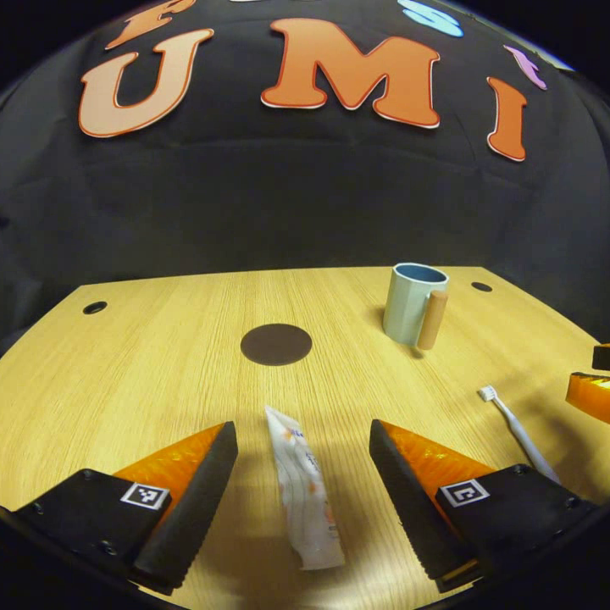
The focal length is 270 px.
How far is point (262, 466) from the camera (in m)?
0.198
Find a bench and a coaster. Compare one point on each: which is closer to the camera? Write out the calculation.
Bench: at (141, 374), depth ≈ 29.0 cm
Coaster: at (277, 343), depth ≈ 36.1 cm
Depths: 29.0 < 36.1
Closer: bench
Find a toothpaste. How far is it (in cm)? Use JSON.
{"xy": [304, 497], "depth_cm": 16.3}
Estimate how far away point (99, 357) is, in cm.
30.6
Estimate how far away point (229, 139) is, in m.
0.404
